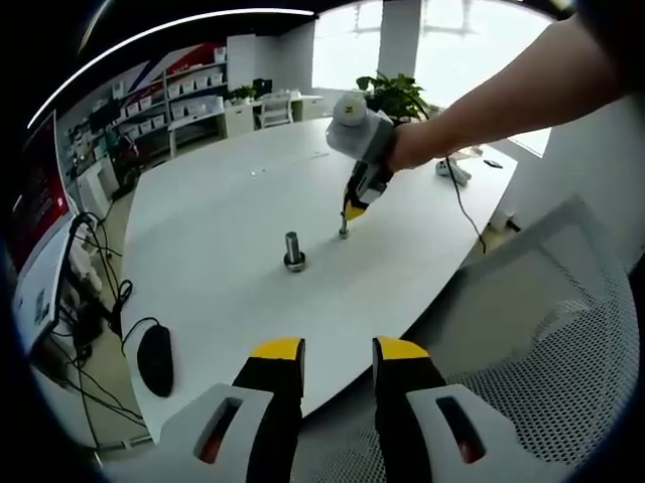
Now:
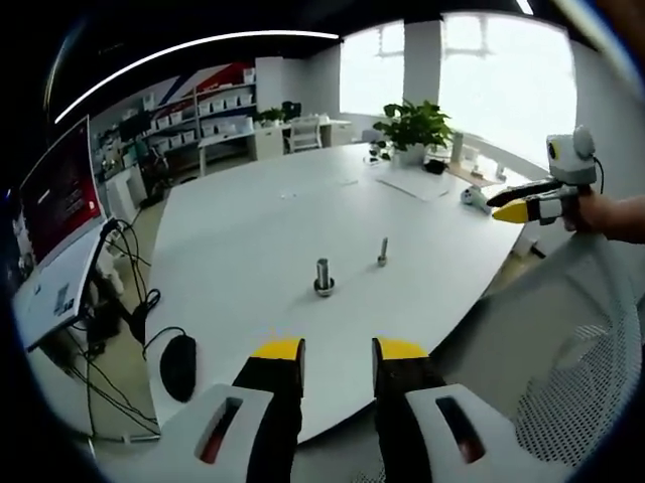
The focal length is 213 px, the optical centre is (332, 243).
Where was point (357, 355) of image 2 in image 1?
[331, 332]
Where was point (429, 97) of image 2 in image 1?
[405, 70]
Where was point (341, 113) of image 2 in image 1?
[313, 88]
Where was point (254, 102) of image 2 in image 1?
[225, 81]
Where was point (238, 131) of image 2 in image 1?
[208, 111]
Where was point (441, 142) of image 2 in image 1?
[416, 115]
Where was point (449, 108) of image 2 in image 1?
[425, 83]
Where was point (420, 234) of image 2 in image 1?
[393, 205]
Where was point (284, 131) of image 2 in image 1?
[255, 108]
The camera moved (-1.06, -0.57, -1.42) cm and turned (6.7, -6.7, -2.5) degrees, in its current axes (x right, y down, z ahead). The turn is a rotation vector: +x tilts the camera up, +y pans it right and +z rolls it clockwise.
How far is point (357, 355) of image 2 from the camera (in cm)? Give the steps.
Match in image 1: (331, 332)
Lens distortion: too large to triangulate
Estimated depth ≈ 27.5 cm
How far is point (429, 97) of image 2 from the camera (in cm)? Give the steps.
Match in image 1: (405, 70)
Lens distortion: too large to triangulate
Estimated depth ≈ 222.5 cm
